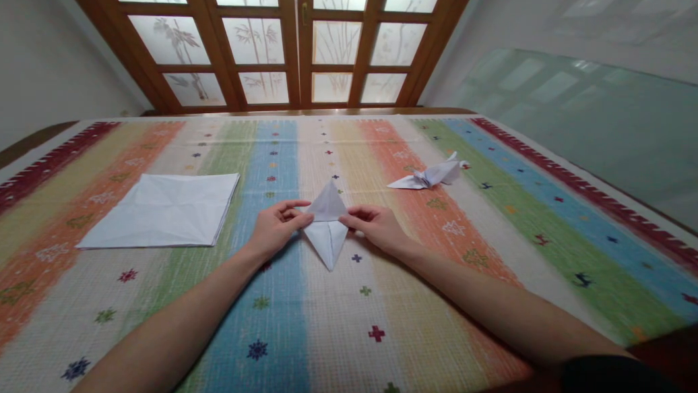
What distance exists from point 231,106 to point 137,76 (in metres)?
0.73

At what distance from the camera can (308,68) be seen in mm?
1691

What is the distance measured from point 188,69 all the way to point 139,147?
166.3cm

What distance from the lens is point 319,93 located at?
6.245 ft

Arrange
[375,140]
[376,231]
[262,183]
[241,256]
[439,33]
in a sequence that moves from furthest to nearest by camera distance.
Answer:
[439,33] → [375,140] → [262,183] → [376,231] → [241,256]

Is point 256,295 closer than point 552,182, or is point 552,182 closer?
point 256,295

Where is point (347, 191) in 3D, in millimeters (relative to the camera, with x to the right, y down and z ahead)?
(-6, -14, 459)

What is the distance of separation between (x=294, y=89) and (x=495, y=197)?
6.716 feet

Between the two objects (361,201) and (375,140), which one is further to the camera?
(375,140)

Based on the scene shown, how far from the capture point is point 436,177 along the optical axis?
0.48m

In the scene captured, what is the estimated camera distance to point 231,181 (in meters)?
0.41

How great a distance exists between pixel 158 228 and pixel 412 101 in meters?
2.54

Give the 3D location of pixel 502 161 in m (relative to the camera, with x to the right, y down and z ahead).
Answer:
(0.411, -0.129, 0.630)

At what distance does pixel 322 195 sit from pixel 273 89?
2109mm

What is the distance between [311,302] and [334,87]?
88.06 inches

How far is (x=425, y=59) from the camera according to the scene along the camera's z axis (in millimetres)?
1780

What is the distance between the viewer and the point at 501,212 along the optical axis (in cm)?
48.8

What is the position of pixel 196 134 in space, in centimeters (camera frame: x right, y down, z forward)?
(-44.5, -24.0, 53.7)

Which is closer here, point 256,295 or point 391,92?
point 256,295

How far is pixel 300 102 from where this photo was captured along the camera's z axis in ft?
6.58

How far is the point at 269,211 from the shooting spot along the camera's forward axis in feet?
1.03

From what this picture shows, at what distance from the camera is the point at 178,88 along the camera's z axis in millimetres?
1520

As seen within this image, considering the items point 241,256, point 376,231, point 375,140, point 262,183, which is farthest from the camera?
point 375,140
